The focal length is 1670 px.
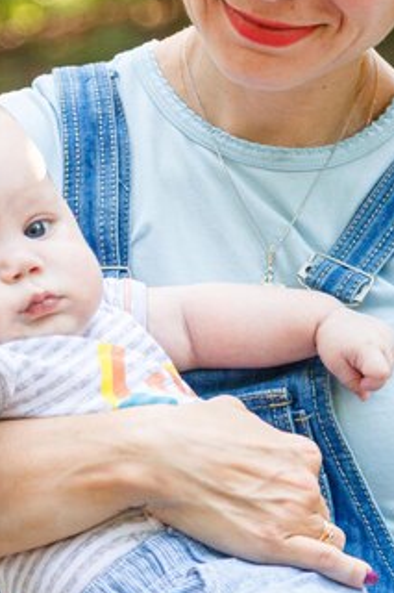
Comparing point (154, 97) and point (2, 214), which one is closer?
point (2, 214)

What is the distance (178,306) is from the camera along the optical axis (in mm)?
2315

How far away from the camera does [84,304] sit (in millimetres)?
2151

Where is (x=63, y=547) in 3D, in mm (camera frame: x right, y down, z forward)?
(-164, 309, 2065)

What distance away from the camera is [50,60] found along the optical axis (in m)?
9.55

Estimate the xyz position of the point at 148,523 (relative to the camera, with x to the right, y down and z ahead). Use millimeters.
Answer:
(-60, 281, 2078)

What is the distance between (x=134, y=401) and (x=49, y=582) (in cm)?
27

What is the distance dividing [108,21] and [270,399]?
7898mm

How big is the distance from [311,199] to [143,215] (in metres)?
0.25

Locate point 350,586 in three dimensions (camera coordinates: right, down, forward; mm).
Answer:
(191, 360, 2099)

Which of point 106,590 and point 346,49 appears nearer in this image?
point 106,590

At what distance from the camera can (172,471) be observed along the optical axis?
2.06 meters

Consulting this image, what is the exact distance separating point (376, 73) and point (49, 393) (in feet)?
2.52

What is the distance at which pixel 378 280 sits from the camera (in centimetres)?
236

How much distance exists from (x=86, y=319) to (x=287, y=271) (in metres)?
0.38

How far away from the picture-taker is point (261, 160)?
2.50 m

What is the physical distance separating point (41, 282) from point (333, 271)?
18.4 inches

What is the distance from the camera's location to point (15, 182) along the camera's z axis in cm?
215

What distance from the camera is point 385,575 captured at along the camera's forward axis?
227 centimetres

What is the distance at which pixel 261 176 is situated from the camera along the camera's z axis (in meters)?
2.49
